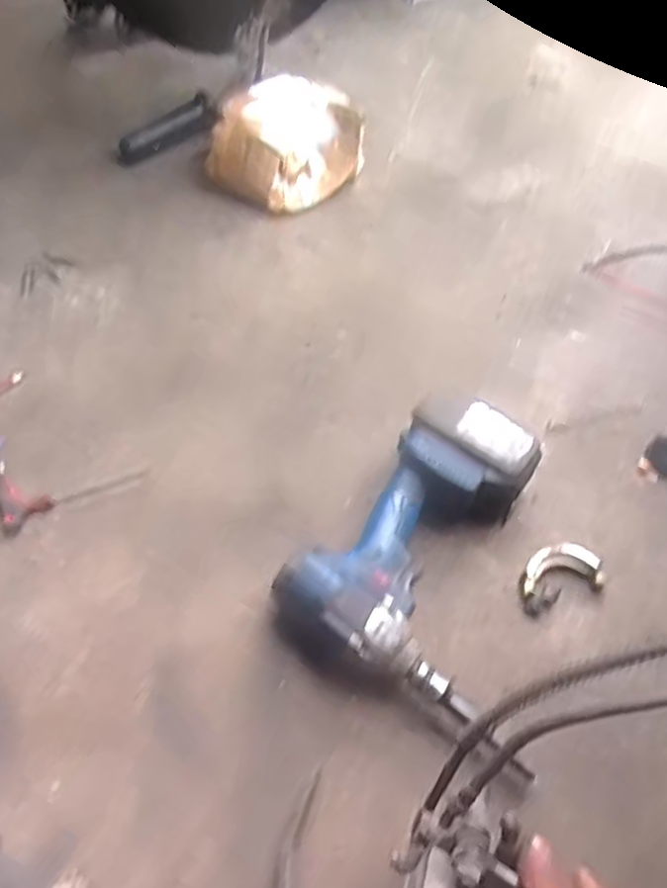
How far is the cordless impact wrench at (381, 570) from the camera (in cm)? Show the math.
Opposite edges: (489, 404), (361, 674)
True size across the line of sight: about 24.4 cm
Apparent size = sqrt((489 - 361)^2 + (674 - 404)^2) = 299 px
Focal length: about 710 px
Depth = focal length * true size / apparent size = 710 * 24.4 / 299 = 57.9 cm
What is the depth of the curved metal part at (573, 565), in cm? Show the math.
Opposite edges: (518, 592), (601, 560)
True size across the line of sight: about 7.6 cm
Apparent size = sqrt((601 - 518)^2 + (592 - 560)^2) = 89 px
Depth = focal length * true size / apparent size = 710 * 7.6 / 89 = 60.6 cm
